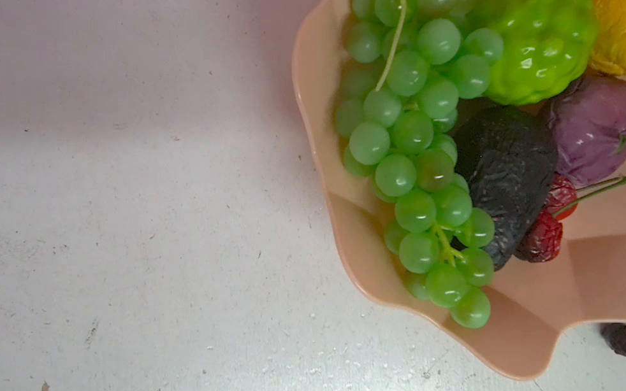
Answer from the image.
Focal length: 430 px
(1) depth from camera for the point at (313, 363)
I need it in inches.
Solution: Maybe 10.1 inches.
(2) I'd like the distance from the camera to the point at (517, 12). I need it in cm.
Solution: About 20.4 centimetres.
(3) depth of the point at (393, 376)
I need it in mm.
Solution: Roughly 268 millimetres.
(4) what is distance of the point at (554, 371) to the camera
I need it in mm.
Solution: The depth is 298 millimetres.
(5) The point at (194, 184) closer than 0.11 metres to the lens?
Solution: No.
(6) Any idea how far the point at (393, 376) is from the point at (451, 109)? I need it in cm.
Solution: About 15.9 centimetres.
